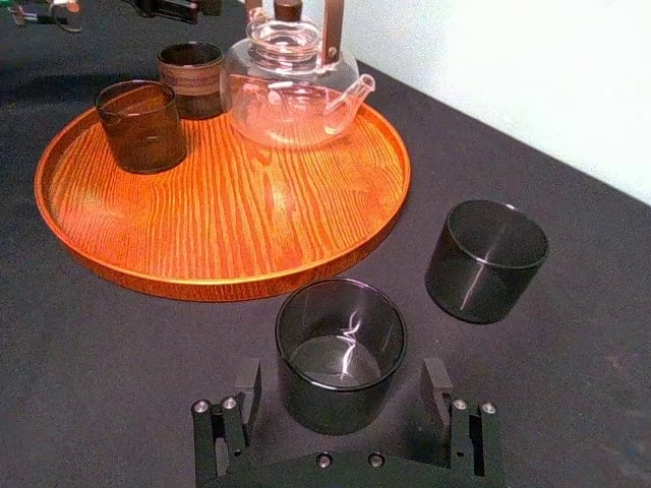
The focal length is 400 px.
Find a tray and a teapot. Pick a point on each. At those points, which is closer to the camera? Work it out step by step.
Tray: pixel (235, 219), depth ~ 32.6 cm
Teapot: pixel (289, 101), depth ~ 36.1 cm
Depths: 32.6 < 36.1
Answer: tray
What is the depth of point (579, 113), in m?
0.396
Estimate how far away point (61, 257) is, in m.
0.291
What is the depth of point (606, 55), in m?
0.359
